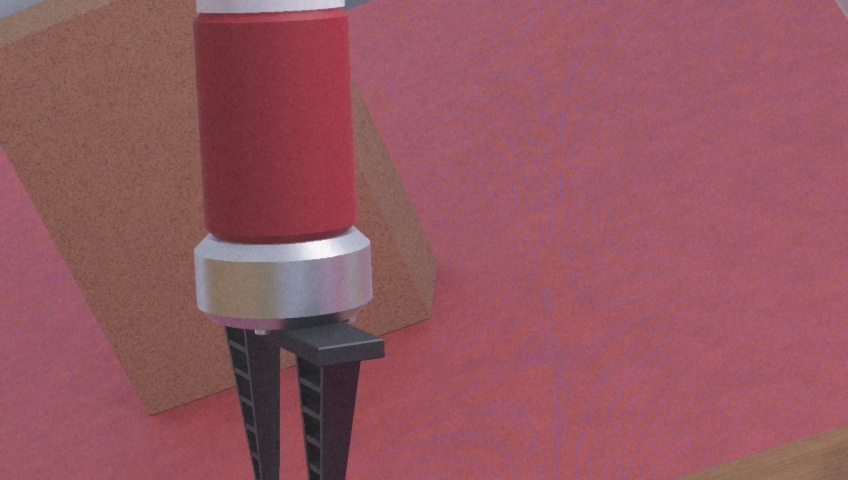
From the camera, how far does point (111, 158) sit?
3156 mm

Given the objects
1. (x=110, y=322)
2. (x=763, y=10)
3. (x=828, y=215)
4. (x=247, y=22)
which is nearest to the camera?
(x=247, y=22)

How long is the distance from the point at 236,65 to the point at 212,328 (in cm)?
275.2

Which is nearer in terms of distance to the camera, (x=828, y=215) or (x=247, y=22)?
(x=247, y=22)

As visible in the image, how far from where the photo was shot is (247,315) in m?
0.57

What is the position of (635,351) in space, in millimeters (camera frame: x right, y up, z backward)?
(329, -173, -2831)

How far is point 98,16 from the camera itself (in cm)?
305.0

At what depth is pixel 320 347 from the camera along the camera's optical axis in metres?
0.55

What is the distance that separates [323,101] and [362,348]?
0.08 metres

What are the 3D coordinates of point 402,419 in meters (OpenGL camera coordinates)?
(-0.035, -0.291, -2.949)

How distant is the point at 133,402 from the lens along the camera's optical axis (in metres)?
3.47

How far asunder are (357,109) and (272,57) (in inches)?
106.68

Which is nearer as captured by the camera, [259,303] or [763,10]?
[259,303]

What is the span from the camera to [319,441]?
0.57 meters

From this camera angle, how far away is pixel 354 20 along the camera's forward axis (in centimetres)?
532.2

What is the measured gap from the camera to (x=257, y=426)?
620mm

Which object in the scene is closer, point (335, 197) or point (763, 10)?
point (335, 197)

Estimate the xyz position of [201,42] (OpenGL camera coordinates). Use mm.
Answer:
(-69, 62, -567)

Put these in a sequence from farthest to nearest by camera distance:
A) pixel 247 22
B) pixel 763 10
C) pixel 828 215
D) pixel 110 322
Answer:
pixel 763 10 → pixel 110 322 → pixel 828 215 → pixel 247 22

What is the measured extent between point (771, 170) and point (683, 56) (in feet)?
2.47

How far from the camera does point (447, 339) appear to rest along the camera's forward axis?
314.6 centimetres

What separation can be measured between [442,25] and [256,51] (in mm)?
4372

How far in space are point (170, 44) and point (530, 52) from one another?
148.6cm
